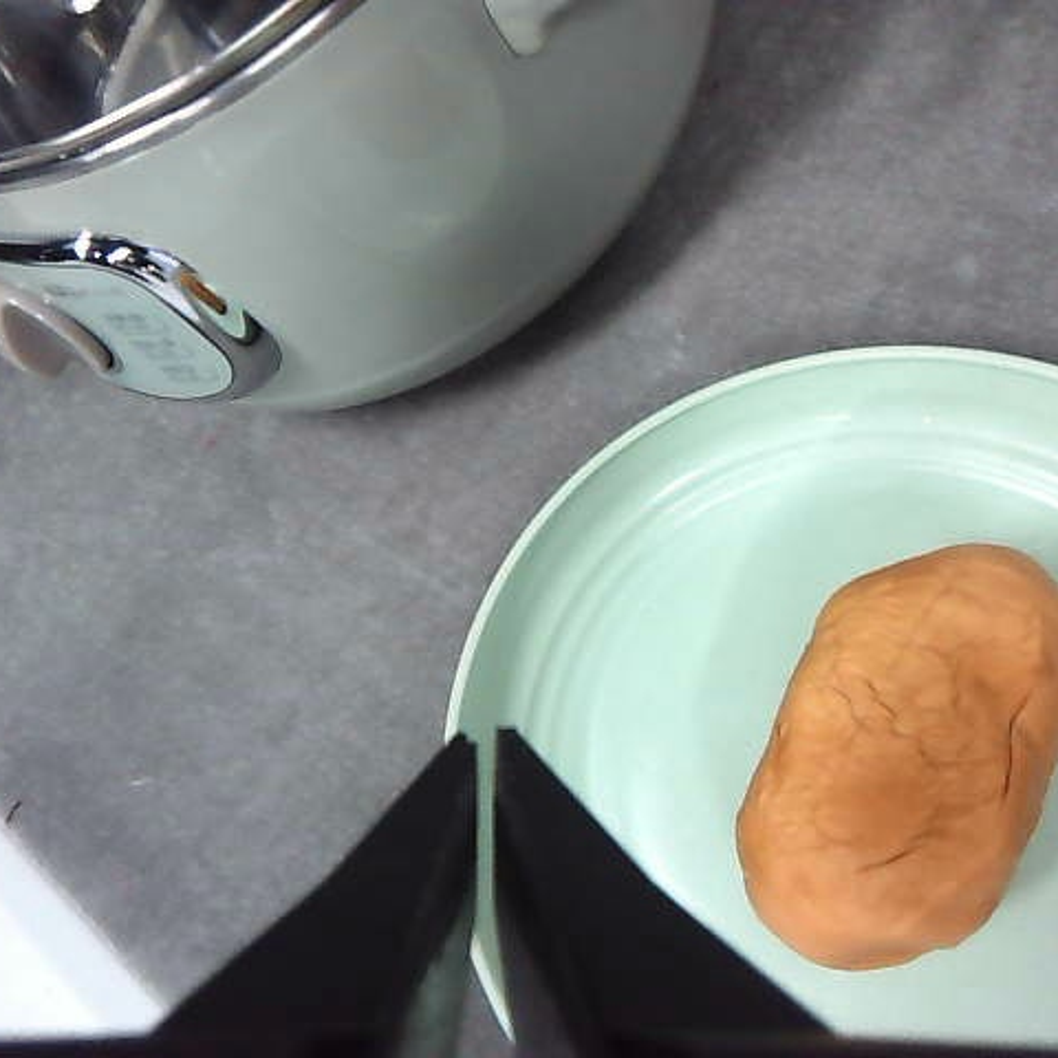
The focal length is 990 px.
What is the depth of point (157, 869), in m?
0.31
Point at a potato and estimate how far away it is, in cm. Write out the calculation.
Position in the image: (931, 706)
Opposite edges: (829, 967), (992, 548)
Size in the image = √((992 − 829)² + (967 − 548)²) = 450 px
True size ≈ 8.8 cm
Depth = focal length × true size ÷ size in the image = 990 × 8.8 ÷ 450 = 19.4 cm
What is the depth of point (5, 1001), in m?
0.31
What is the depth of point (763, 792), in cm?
19.7
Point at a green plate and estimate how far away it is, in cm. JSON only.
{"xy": [646, 616], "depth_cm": 26.8}
